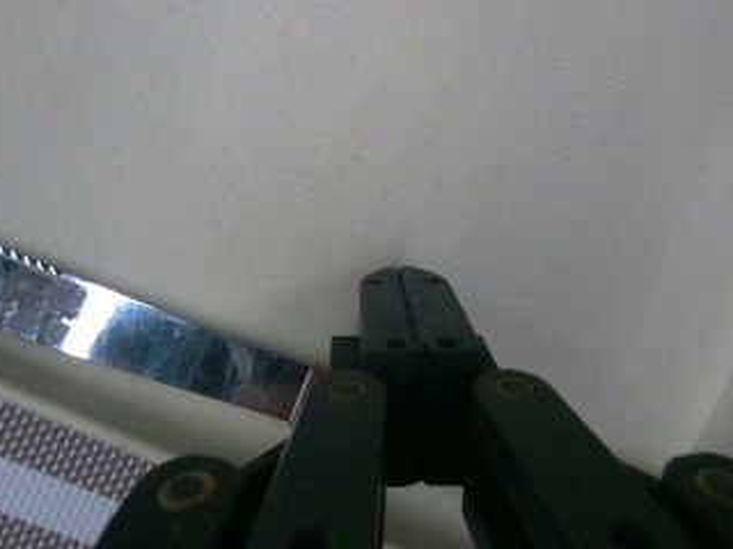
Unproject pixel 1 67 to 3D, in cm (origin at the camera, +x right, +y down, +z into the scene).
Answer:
(-8.1, -4.6, 10.8)

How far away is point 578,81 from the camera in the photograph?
126 millimetres

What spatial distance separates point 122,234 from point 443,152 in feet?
0.26

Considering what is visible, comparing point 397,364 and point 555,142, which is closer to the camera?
point 397,364

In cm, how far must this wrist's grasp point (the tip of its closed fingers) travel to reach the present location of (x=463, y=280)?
2.3

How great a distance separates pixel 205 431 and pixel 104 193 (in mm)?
60

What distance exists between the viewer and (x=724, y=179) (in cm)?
13.5

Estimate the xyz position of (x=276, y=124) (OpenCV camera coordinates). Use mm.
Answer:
(-22, -36, 119)

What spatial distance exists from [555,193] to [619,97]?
0.03 m

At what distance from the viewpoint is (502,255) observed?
0.427ft

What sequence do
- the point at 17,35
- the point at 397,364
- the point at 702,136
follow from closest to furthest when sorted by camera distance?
the point at 397,364
the point at 17,35
the point at 702,136

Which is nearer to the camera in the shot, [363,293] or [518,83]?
[363,293]

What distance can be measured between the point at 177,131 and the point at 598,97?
105 mm

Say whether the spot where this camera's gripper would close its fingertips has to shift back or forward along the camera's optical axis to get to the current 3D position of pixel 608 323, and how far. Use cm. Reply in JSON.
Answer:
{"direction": "forward", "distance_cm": 2.3}

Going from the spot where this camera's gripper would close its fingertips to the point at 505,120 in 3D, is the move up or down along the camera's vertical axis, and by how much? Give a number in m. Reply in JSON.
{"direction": "up", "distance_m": 0.046}

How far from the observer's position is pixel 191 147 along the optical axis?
11.6 centimetres

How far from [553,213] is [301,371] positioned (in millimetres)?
76

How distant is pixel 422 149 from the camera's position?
0.407ft

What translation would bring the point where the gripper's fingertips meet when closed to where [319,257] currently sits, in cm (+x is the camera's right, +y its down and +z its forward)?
(-1.9, -1.1, 0.1)

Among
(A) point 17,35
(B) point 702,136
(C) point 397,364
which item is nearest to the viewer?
(C) point 397,364

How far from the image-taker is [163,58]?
113mm

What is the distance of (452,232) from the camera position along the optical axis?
0.420ft

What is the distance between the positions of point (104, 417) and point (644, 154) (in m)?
0.15

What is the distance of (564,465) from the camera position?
2.19 inches

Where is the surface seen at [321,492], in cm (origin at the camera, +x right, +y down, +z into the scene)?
(-0.5, 2.3, 5.1)

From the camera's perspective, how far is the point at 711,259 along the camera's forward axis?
137 mm

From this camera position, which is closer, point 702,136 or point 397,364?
point 397,364
